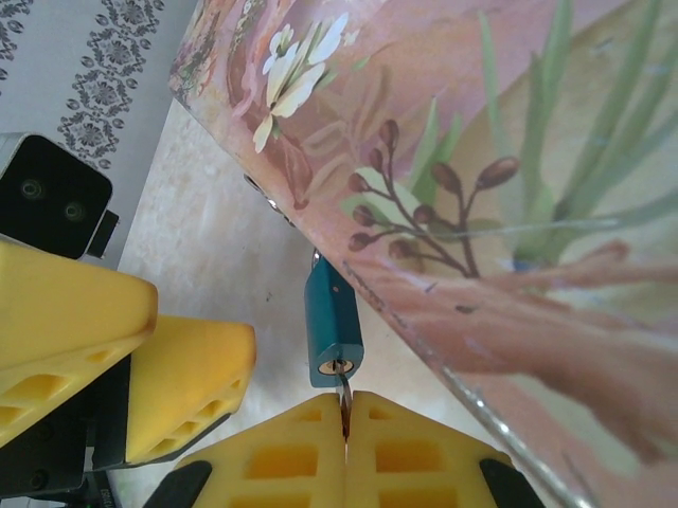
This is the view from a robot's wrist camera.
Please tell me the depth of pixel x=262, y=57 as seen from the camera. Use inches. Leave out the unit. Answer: 4.3
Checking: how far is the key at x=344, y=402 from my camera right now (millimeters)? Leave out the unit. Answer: 85
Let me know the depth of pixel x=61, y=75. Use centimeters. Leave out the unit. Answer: 53.0
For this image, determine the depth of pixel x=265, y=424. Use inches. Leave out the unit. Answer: 3.0
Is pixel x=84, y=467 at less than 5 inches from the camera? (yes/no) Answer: No.
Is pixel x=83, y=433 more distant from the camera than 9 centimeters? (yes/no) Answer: Yes.
